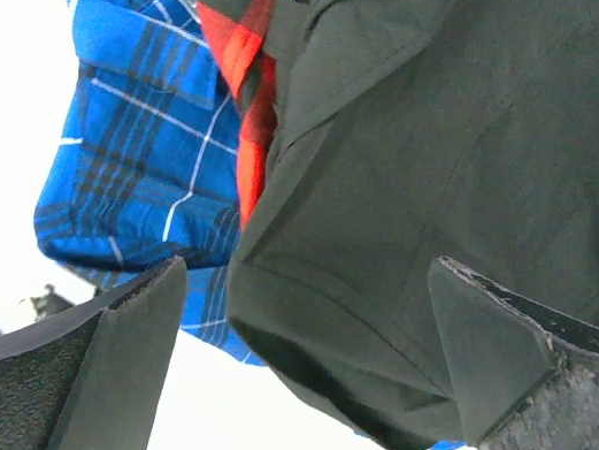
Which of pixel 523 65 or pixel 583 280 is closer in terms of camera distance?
pixel 523 65

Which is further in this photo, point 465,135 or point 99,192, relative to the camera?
point 99,192

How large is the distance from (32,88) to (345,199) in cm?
52.2

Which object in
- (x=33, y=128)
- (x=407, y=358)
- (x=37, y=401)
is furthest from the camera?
(x=33, y=128)

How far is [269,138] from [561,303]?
265 mm

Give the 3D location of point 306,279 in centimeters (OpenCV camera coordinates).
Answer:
(0.3, 2.4, 20.2)

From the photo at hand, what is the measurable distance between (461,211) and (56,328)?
0.21 metres

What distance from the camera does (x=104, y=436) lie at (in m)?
0.09

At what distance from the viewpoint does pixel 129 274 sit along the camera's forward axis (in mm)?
359

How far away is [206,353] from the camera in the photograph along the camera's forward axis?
2.347 feet

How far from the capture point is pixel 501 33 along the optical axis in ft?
0.78

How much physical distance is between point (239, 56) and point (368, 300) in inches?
5.57

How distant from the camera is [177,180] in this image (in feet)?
1.20

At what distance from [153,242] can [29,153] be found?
0.32m

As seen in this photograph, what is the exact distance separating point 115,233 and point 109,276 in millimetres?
34

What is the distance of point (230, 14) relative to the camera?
0.23 meters

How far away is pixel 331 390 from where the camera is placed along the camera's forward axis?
263mm

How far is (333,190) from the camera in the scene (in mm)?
201

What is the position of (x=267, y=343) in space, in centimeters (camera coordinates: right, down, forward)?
(-1.5, 5.7, 21.8)

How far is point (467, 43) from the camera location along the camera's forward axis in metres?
0.23

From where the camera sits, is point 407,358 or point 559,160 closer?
point 407,358

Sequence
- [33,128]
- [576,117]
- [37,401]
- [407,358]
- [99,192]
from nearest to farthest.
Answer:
[37,401], [407,358], [576,117], [99,192], [33,128]

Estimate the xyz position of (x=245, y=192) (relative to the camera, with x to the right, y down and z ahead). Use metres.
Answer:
(-0.030, -0.018, 0.255)
